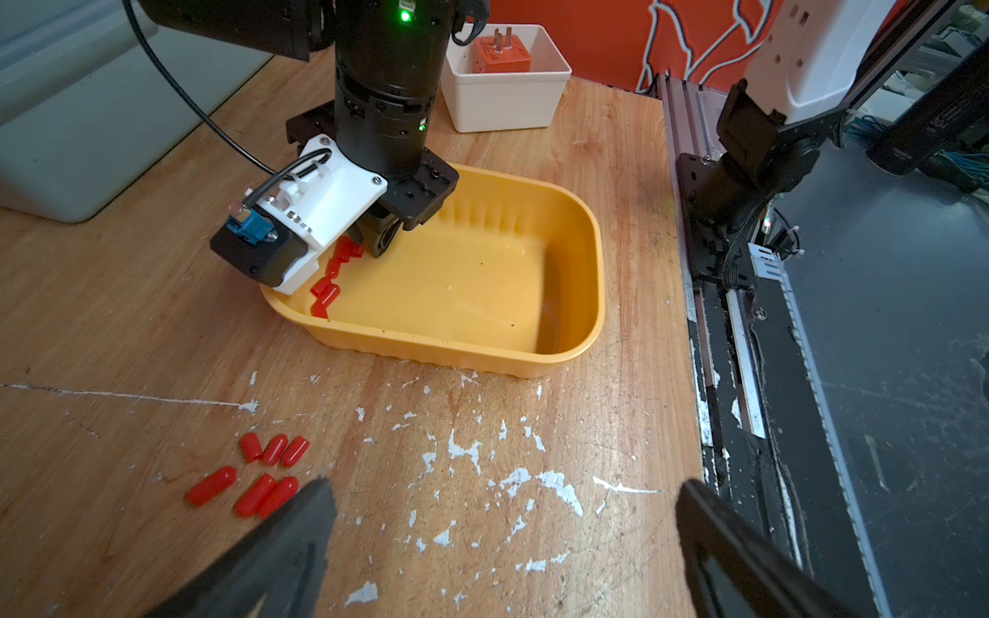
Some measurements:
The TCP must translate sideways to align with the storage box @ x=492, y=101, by 8mm to the left.
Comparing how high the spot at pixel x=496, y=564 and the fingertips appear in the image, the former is lower.
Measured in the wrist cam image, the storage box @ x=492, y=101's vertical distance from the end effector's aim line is 98mm up.
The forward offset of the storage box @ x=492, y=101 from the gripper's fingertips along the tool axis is 407mm.
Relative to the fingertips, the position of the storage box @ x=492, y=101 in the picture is higher.
